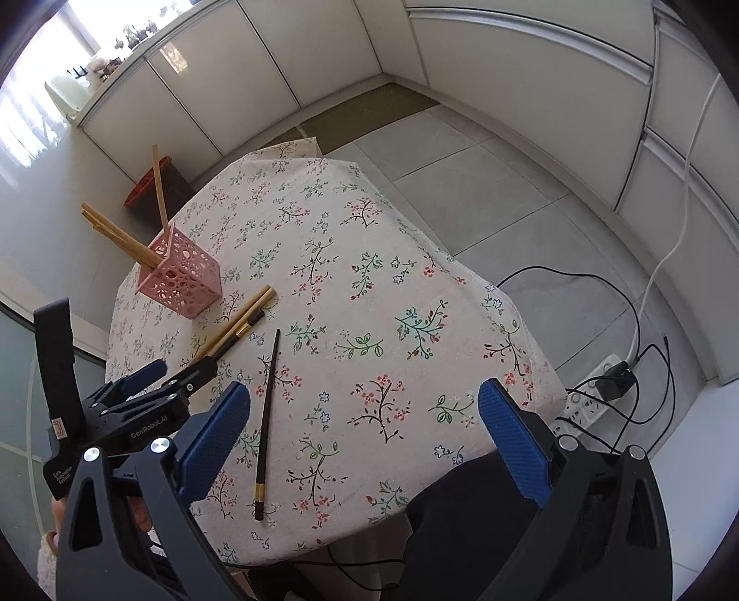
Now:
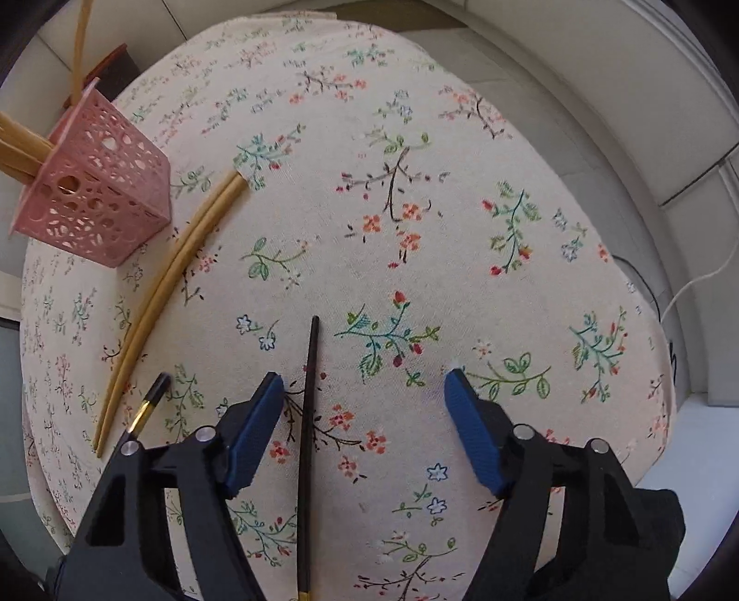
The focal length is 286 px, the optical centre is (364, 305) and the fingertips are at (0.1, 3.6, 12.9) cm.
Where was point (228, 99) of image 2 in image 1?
[246, 227]
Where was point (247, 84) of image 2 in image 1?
[255, 216]
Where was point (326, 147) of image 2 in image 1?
[288, 254]
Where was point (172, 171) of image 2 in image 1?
[221, 270]
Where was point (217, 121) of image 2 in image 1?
[241, 241]
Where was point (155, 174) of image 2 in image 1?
[211, 271]
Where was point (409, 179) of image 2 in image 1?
[320, 263]
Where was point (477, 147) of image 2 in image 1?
[356, 236]
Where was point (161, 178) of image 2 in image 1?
[215, 273]
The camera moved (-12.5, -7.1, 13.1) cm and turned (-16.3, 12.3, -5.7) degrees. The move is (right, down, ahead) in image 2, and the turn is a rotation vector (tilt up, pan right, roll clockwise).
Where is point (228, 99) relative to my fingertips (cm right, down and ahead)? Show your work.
Same point in image 1: (246, 227)
Lens distortion: too large to triangulate
Depth by eye ~ 16.7 cm
Right of the camera ~ -11.1 cm
Down from the camera ~ -16.8 cm
From the fingertips = (right, down, depth) - fingertips = (-11.1, -16.8, 16.7) - (0.1, 3.6, 12.9) = (-11.2, -20.4, 3.8) cm
Would closing now pinch that exact spot? no
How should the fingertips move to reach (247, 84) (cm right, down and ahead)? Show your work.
Same point in image 1: (255, 216)
Lens distortion: too large to triangulate
Depth by eye ~ 16.9 cm
Right of the camera ~ -9.8 cm
Down from the camera ~ -18.4 cm
From the fingertips = (right, down, depth) - fingertips = (-9.8, -18.4, 16.9) - (0.1, 3.6, 12.9) = (-9.9, -22.0, 4.0) cm
Would closing now pinch that exact spot? no
